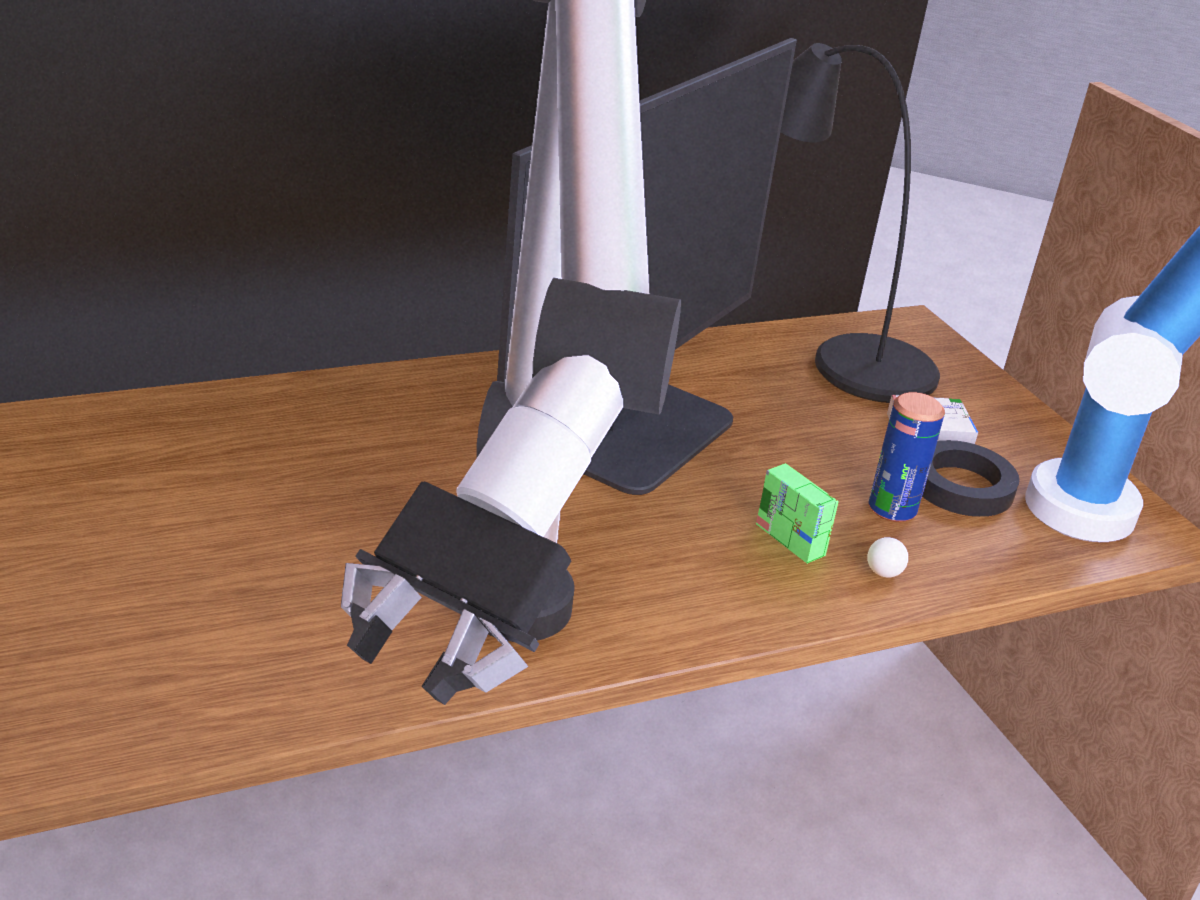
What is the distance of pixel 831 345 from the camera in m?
1.74

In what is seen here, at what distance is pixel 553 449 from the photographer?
82.3 centimetres

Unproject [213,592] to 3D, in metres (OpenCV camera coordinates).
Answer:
(-0.353, 0.130, 1.247)

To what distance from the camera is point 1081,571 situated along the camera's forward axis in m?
1.41

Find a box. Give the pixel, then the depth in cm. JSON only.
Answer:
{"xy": [796, 513], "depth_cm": 136.8}

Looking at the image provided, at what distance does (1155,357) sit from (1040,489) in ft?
0.66

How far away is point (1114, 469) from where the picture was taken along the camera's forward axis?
143.6cm

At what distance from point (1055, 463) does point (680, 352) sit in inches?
18.67

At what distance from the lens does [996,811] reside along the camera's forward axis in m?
2.04

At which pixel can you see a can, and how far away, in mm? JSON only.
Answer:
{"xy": [906, 456], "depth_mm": 1406}

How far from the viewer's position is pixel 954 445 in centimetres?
155.3

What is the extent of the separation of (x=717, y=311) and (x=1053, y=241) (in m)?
0.60

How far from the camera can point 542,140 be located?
1052 millimetres

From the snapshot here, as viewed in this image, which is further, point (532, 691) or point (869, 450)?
point (869, 450)

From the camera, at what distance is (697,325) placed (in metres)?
1.59

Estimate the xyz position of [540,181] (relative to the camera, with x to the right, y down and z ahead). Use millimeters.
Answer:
(-46, -209, 1061)

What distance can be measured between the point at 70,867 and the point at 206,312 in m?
0.75

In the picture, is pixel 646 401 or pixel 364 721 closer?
pixel 646 401

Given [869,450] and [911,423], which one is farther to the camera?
[869,450]
